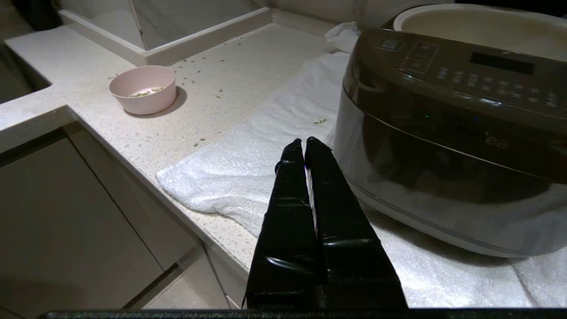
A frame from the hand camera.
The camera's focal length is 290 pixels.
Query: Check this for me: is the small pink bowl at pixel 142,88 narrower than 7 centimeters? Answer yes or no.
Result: no
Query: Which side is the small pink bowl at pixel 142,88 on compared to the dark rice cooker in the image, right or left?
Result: left
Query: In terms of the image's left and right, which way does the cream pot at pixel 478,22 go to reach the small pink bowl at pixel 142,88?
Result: left
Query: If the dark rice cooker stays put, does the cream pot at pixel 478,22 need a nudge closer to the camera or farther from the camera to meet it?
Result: closer
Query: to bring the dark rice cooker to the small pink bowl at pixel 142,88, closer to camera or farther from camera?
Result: farther
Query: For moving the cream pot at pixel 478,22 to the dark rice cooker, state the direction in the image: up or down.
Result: down
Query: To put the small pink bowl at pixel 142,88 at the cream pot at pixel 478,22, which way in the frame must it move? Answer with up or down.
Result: up
